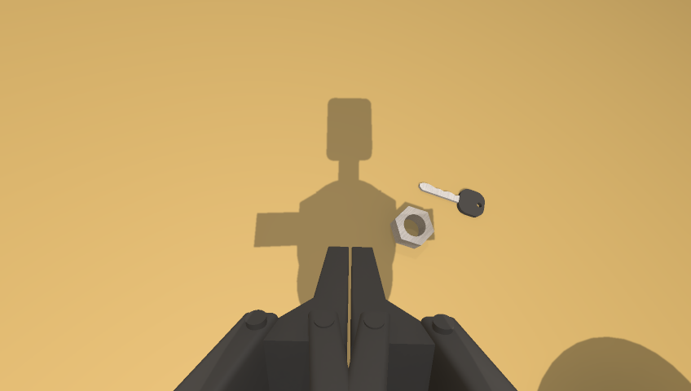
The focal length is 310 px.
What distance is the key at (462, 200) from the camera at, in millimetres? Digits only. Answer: 242
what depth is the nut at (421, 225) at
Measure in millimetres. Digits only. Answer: 226
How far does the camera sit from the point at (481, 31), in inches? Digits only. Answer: 12.5
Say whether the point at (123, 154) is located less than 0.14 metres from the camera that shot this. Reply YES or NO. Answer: NO.
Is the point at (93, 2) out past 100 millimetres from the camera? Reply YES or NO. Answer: YES.
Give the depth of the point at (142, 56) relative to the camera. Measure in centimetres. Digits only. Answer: 24.7
